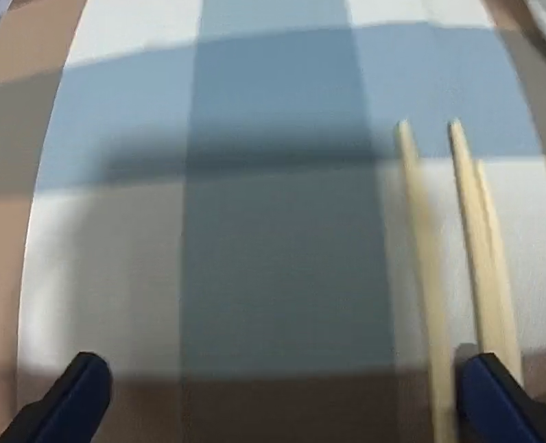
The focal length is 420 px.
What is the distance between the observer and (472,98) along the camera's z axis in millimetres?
140

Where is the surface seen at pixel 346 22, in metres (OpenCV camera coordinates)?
(0.029, -0.081, 0.157)

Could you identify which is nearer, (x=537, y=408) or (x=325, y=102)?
(x=537, y=408)

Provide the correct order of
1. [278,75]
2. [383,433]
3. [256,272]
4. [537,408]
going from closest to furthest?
[537,408], [383,433], [256,272], [278,75]

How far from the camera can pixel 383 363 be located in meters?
0.113

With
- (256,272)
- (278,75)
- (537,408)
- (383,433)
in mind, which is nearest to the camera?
(537,408)

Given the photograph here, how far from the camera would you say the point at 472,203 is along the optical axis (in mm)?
126

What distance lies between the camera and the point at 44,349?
12.5cm

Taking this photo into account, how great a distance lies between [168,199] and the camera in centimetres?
13.9

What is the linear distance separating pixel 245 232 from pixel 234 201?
0.011 m

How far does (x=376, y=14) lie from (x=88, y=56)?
12.6cm

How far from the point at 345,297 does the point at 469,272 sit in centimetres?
4.0

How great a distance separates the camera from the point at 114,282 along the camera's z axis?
131mm

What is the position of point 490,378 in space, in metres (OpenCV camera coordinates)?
(0.053, 0.038, 0.088)

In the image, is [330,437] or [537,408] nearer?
[537,408]

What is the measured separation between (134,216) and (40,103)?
0.080 metres

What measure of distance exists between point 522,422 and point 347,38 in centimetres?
14.4

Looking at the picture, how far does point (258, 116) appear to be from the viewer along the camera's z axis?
0.146 meters

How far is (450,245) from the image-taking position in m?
0.123

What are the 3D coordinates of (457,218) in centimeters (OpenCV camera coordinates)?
(5.8, -0.1, 12.5)

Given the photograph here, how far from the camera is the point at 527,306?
11.3cm

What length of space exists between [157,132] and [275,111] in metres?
0.043
